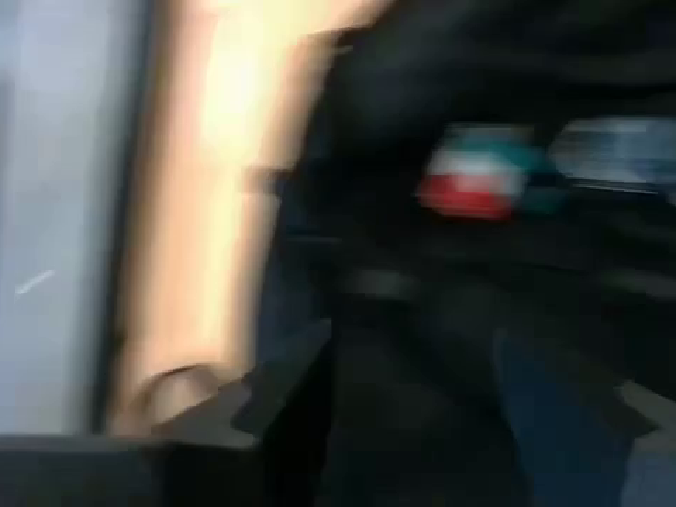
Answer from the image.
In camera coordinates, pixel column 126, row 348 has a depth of 37 centimeters.
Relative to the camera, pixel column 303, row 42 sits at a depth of 31 centimeters.
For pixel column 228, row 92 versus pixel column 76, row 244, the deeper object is pixel column 76, row 244.
